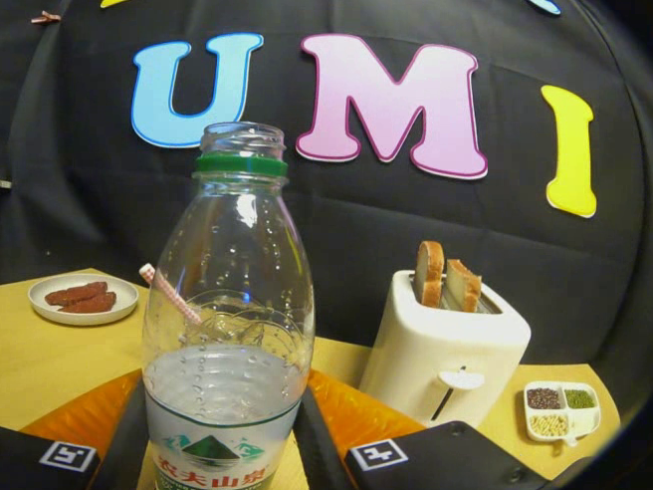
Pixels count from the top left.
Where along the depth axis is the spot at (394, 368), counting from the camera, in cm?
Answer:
roughly 23.5 cm
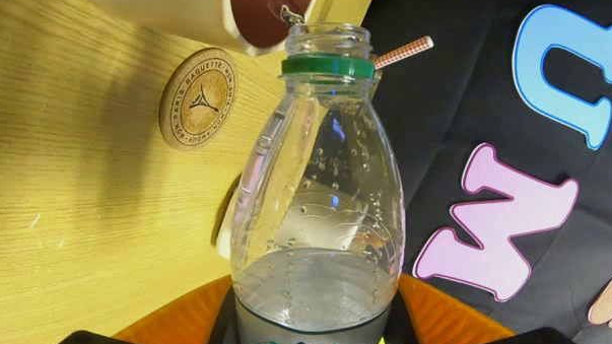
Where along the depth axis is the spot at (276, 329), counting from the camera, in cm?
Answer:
roughly 10.1 cm
